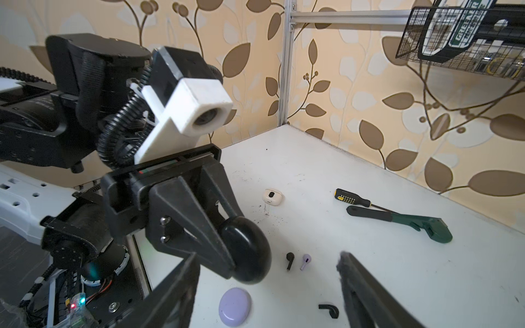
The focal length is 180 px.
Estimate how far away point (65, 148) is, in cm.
17.6
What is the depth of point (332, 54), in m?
0.69
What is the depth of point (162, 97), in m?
0.12
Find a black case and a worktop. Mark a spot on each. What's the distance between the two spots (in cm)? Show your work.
Black case: at (247, 249), depth ≈ 12.8 cm
Worktop: at (364, 176), depth ≈ 61.4 cm
Offset in the image plane ≈ 33.1 cm
Depth offset = 61.4 - 12.8 = 48.6 cm
Total distance = √(offset in the image plane² + depth offset²) = √(33.1² + 48.6²) = 58.8 cm
